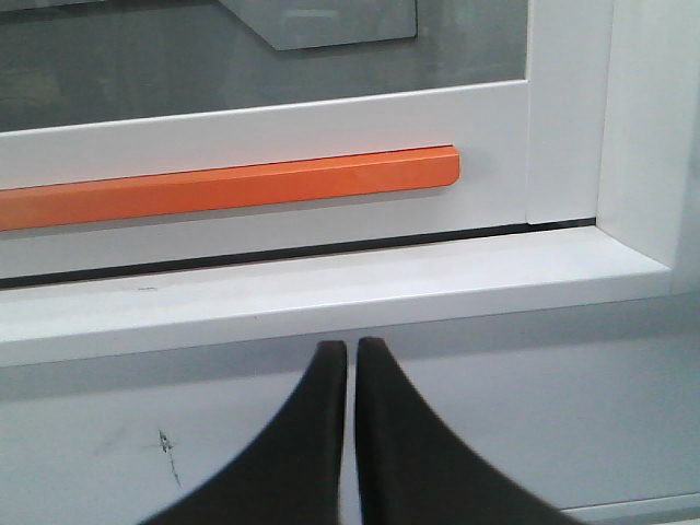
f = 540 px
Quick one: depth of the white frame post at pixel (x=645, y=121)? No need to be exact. About 35 cm from the camera.
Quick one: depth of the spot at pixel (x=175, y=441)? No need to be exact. About 39 cm from the camera.
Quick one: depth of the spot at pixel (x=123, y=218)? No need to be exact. About 36 cm from the camera.
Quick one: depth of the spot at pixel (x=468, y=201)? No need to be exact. About 40 cm from the camera.
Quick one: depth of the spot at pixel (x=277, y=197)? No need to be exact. About 36 cm from the camera.
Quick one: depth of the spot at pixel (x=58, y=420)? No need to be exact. About 37 cm from the camera.
